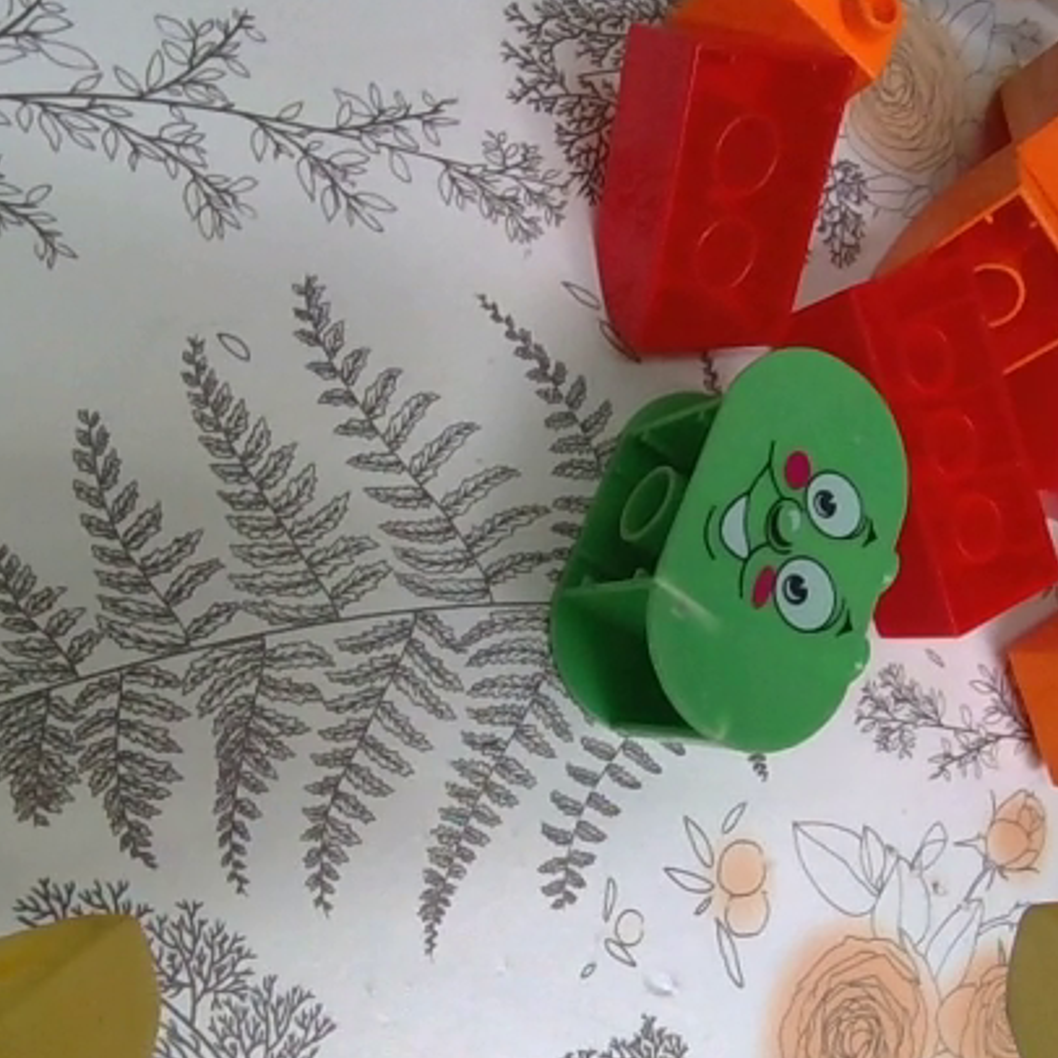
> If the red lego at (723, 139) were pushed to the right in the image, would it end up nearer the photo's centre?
No.
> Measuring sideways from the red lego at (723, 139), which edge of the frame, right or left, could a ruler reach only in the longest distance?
Left.
